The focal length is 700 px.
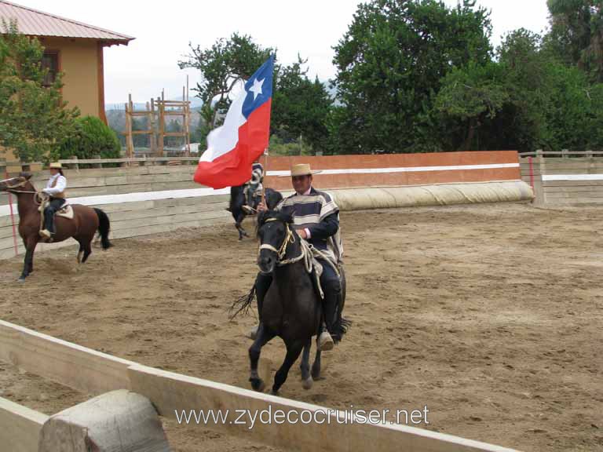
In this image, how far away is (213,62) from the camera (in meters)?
44.0

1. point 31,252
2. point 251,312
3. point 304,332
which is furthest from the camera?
point 31,252

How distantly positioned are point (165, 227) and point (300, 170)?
1180cm

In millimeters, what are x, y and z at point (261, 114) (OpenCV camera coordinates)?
(-475, -1314, 8211)

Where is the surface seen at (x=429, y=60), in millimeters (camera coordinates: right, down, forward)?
(6292, -8140, 34281)

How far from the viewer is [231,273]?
477 inches

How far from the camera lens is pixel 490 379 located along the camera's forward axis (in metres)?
6.44

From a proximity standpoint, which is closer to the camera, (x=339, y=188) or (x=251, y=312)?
(x=251, y=312)

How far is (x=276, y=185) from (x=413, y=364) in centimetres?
1355

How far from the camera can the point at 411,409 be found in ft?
18.7

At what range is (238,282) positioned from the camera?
11273mm

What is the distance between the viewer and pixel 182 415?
3230mm

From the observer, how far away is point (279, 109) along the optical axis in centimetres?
4256

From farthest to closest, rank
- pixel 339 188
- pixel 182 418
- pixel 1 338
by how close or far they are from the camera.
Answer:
pixel 339 188, pixel 1 338, pixel 182 418

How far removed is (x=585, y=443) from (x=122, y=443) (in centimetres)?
341

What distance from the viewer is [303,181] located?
6.39 metres

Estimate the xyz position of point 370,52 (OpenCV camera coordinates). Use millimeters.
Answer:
(3431, -8587, 34531)

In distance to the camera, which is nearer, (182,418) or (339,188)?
(182,418)

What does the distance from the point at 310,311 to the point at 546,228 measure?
13056mm

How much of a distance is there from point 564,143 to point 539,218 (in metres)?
18.9

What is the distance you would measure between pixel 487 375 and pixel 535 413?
1.04 meters

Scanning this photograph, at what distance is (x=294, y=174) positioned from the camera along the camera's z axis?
251 inches

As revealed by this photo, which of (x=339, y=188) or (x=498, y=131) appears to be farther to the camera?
(x=498, y=131)
